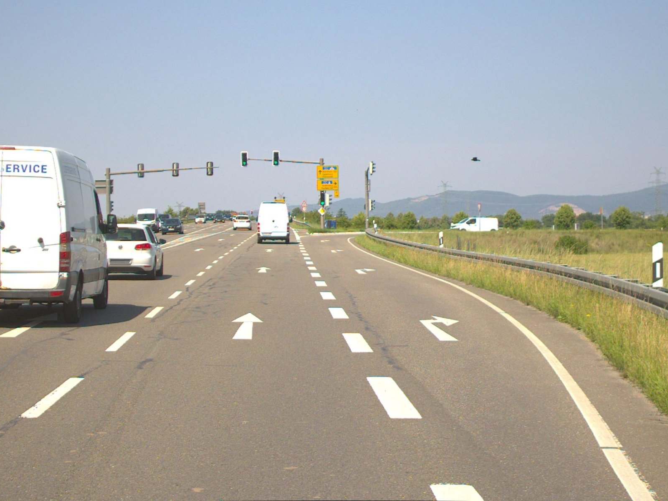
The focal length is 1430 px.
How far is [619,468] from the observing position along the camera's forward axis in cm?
906

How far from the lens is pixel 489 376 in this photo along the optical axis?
47.3 feet

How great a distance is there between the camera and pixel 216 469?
29.2ft

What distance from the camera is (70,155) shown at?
2038 cm

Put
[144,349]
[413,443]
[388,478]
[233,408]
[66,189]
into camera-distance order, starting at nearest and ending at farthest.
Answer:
[388,478] → [413,443] → [233,408] → [144,349] → [66,189]

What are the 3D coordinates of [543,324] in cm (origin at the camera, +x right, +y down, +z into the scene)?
(320, 112, 2179)

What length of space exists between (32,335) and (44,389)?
5.84 m

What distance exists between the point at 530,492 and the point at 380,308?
673 inches

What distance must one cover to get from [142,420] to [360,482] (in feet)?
9.45

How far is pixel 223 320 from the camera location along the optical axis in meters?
21.8

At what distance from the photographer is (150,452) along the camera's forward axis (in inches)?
378

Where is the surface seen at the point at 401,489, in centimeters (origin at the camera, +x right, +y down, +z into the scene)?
(39, 137, 825)

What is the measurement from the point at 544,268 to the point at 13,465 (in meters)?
20.6

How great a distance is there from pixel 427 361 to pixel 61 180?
22.0 ft

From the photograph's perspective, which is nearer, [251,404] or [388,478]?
[388,478]

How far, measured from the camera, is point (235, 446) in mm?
9793

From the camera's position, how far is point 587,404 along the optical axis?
12.2 meters

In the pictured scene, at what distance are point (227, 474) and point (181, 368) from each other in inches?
250

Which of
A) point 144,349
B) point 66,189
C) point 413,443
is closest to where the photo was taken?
point 413,443

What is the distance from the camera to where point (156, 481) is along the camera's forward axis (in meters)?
8.47

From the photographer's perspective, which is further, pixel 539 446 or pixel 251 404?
pixel 251 404

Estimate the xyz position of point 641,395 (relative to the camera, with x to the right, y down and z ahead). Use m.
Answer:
(2.77, 1.30, 12.89)

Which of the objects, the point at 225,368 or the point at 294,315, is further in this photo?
the point at 294,315
